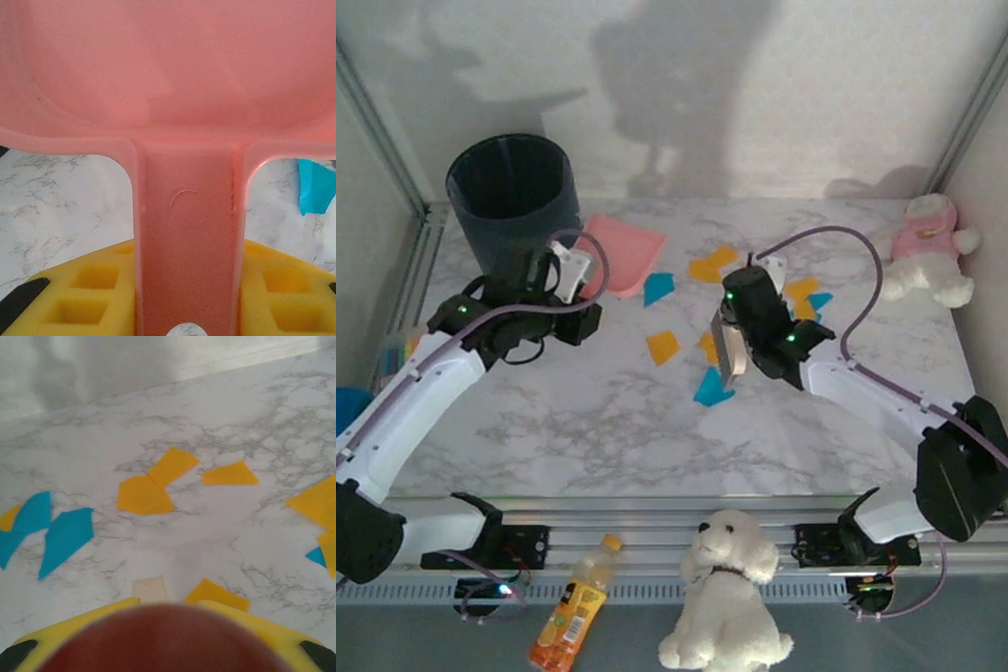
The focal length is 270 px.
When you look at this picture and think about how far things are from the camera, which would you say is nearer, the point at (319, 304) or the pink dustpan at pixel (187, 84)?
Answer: point at (319, 304)
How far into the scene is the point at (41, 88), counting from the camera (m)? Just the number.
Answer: 0.095
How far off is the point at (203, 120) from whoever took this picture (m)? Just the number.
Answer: 0.094
